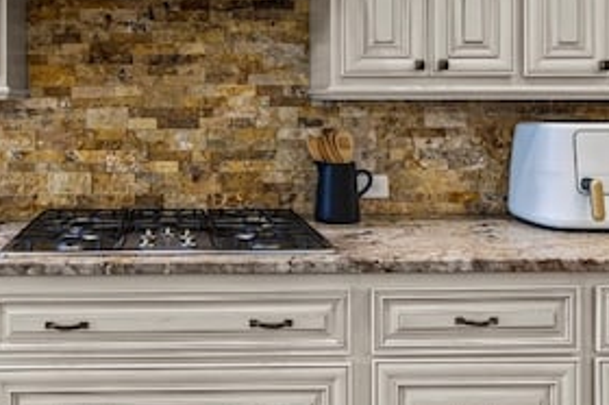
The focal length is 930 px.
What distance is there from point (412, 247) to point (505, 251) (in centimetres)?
25

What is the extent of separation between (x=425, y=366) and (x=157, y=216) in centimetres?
100

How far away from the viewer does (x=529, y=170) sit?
10.2 ft

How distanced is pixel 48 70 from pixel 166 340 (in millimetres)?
1152

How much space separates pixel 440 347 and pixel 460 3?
1.05m

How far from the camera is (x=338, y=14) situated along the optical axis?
2.85 m

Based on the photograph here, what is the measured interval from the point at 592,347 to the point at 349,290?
67cm

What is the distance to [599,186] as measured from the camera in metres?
2.94

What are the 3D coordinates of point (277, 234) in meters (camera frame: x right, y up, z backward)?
(-0.08, -0.09, -2.76)

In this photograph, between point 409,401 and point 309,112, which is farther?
point 309,112

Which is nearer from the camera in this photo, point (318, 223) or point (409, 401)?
point (409, 401)

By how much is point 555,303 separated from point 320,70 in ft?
3.28

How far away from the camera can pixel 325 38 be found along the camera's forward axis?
9.61 ft

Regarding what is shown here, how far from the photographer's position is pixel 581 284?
264 centimetres

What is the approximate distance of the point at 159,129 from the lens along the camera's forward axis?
3.18 m

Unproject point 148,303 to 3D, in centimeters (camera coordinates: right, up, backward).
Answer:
(-41, -27, -245)

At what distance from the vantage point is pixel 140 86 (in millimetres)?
3161

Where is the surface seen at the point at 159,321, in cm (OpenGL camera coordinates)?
(-38, -31, -246)

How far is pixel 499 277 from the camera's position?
2.60 m

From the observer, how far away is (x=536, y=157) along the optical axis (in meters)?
3.08

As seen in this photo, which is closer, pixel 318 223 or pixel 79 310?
pixel 79 310
